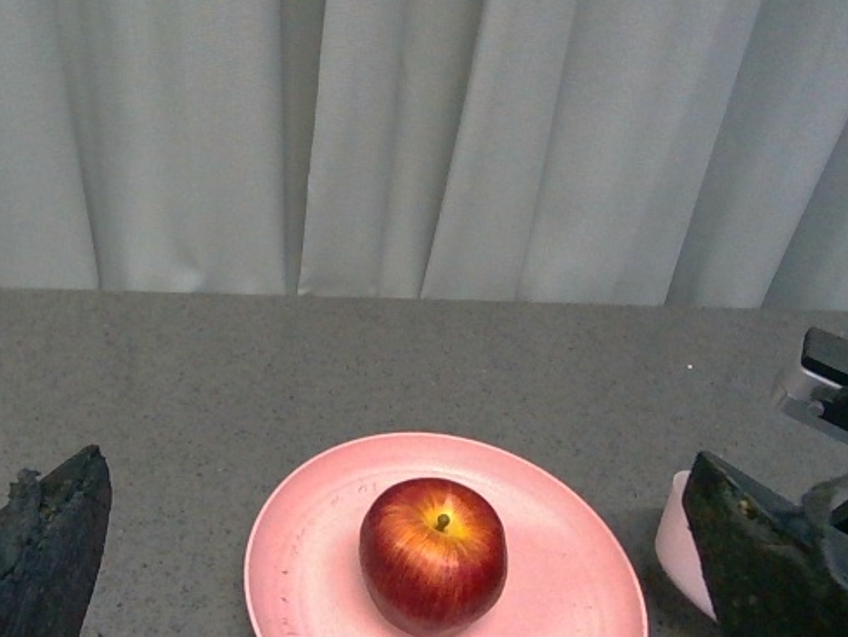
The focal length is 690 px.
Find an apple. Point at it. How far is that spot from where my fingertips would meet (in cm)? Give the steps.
Where the fingertips would meet: pixel (397, 471), depth ≈ 10.2 cm
Apple: pixel (433, 554), depth ≈ 35.2 cm
Ahead = object depth − fingertip depth = 35.2 − 10.2 = 25.0 cm
Right of the fingertips ≈ 4.4 cm
Down from the fingertips ≈ 8.8 cm
Distance = √(ahead² + right² + down²) = √(25.0² + 4.4² + 8.8²) = 26.9 cm
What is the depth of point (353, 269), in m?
0.692
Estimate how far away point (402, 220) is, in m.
0.670
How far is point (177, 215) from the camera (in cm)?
65.3
